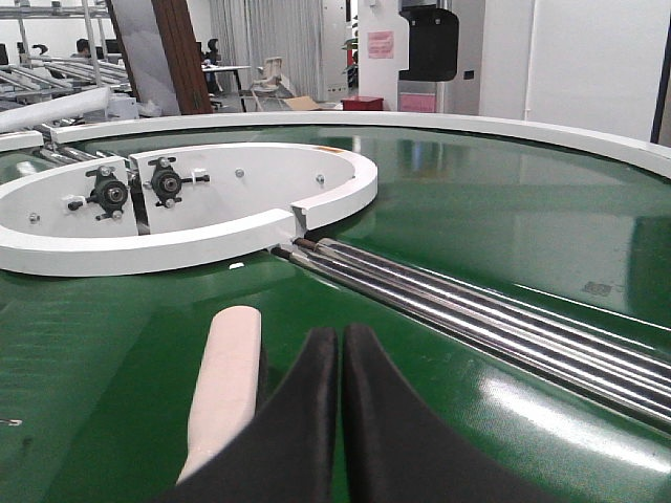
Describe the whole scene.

A shiny green surface fills most of the view, with curved white edging and a group of long, thin metallic strips running across it. Two dark round fittings sit beside the curved white part on the left, and a pale rounded bar is in the foreground. Behind it are white panels, a grey curtain-like area and some furniture in a bright room.

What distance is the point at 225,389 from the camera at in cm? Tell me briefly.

The depth of the point at 225,389 is 30.3 cm.

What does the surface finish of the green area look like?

It is smooth and glossy, with soft reflections and no printed pattern.

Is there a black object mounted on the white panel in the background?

Yes, a black object is fixed near the top of the white panel.

